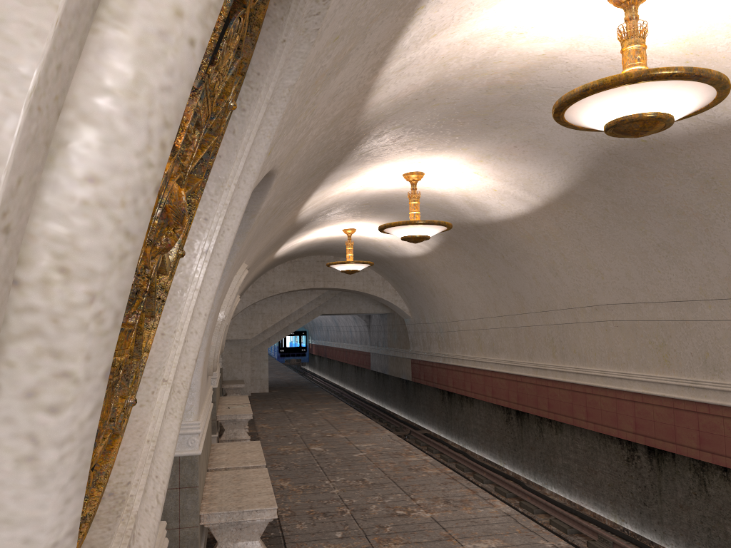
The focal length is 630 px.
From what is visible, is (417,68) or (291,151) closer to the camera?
(291,151)

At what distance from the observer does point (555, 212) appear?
8485 mm

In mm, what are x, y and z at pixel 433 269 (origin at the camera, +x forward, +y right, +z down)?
(14308, 1541, -105)

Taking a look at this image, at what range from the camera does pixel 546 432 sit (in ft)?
36.6

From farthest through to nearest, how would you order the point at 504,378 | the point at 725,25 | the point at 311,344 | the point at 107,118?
the point at 311,344, the point at 504,378, the point at 725,25, the point at 107,118

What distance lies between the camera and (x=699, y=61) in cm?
475

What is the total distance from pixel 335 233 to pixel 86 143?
13.6m

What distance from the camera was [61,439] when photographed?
0.97 feet

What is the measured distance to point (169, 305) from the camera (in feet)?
4.04

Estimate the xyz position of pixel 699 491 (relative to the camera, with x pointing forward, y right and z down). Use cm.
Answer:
(752, 397, 259)

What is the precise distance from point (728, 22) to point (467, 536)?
4.62m

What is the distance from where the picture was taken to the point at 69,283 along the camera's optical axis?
28 centimetres

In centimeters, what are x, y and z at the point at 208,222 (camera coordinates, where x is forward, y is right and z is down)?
(126, -31, -10)

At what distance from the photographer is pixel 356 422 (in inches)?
513

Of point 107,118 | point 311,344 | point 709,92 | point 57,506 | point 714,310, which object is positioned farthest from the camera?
point 311,344

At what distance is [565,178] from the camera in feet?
24.8

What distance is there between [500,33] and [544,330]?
7.31 meters

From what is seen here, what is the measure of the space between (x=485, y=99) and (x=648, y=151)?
1.76m

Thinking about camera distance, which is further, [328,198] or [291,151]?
[328,198]

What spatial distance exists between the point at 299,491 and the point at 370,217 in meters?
5.81

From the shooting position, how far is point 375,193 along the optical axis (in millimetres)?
9811

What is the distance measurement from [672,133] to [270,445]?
25.4 feet

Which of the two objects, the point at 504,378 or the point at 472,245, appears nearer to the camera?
the point at 472,245
